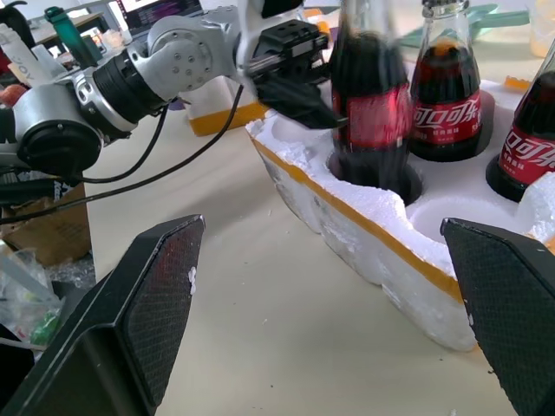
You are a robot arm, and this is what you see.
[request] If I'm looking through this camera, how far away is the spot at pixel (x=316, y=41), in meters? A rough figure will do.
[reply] 0.26 meters.
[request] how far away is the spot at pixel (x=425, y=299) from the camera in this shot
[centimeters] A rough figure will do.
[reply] 20 centimeters.
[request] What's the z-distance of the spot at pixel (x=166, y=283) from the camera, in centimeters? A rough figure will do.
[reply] 7 centimeters.
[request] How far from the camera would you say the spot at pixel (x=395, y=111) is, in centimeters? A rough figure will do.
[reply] 23 centimeters.
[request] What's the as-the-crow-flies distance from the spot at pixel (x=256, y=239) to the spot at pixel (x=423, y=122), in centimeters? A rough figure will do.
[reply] 20 centimeters.
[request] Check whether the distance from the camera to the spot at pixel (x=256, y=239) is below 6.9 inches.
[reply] No.
